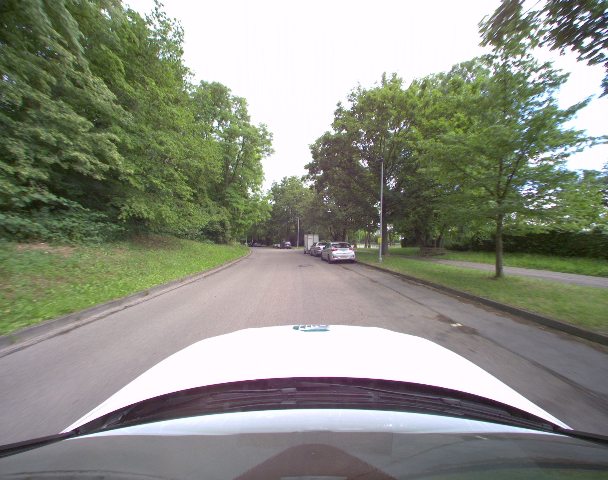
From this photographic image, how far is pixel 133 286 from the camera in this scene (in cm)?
637

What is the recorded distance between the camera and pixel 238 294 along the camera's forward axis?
677 cm

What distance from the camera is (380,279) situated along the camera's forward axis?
8972 millimetres

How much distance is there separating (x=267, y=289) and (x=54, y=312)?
4617 mm

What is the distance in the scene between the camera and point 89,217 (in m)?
8.70

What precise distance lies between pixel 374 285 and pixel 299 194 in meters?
43.4

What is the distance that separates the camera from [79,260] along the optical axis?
6606mm

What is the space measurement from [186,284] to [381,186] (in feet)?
42.3

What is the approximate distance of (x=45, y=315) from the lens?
4145 millimetres

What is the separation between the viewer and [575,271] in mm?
10737

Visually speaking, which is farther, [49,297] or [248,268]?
[248,268]

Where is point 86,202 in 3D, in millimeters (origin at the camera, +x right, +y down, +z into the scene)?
(-9637, -1544, 9881)

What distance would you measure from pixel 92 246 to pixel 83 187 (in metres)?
2.55

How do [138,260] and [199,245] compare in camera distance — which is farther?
[199,245]

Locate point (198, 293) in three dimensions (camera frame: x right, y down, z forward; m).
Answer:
(-3.32, 1.65, 6.90)

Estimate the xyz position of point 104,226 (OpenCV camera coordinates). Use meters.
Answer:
(-8.09, -0.48, 9.02)

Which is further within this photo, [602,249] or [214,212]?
[214,212]

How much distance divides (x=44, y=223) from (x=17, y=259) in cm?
244

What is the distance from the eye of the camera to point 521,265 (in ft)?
43.6

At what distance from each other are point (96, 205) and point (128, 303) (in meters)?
8.66

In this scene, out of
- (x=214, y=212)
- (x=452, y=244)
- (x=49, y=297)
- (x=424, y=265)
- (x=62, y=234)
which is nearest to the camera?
(x=49, y=297)

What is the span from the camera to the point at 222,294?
6696 mm

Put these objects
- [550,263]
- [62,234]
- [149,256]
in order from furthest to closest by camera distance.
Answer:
[550,263]
[149,256]
[62,234]
